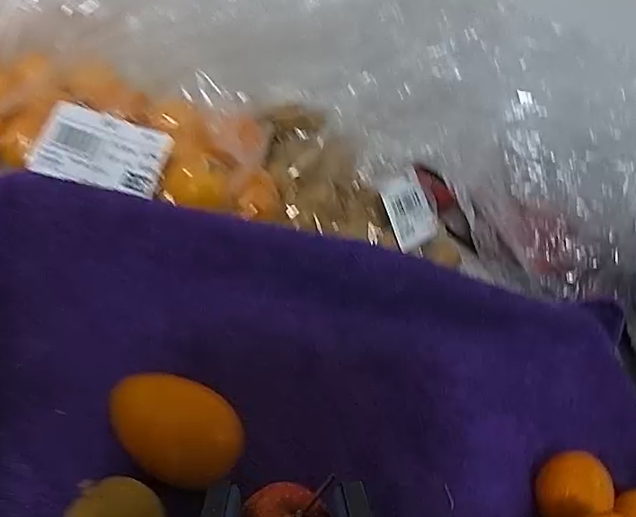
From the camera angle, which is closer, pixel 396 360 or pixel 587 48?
pixel 396 360

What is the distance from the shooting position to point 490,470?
22.5cm

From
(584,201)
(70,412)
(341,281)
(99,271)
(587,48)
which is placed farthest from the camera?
(584,201)

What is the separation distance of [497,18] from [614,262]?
17.3cm

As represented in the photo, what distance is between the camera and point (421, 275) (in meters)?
0.25

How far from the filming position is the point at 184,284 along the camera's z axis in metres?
0.21

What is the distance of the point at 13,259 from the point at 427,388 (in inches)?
7.07

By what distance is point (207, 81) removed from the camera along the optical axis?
26.4cm

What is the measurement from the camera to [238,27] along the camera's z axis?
0.27 meters

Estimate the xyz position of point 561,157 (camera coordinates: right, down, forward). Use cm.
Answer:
(15.3, -6.8, 32.4)

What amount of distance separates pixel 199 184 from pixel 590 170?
0.24m

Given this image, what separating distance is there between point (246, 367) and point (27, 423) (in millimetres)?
85

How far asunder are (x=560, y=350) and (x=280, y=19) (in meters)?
0.24

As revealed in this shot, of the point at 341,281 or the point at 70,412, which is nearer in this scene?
the point at 70,412

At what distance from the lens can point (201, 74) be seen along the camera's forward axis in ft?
0.86

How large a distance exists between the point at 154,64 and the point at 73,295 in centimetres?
12.8

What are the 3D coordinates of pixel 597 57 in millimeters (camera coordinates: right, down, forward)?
(156, -119, 270)

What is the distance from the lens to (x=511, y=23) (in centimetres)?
30.4

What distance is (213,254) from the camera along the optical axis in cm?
21.1

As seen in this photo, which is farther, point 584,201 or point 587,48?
point 584,201

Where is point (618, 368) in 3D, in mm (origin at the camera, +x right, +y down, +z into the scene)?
(178, 57, 287)

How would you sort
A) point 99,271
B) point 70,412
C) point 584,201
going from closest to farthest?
point 70,412 → point 99,271 → point 584,201

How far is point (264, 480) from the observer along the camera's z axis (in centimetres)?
17.5
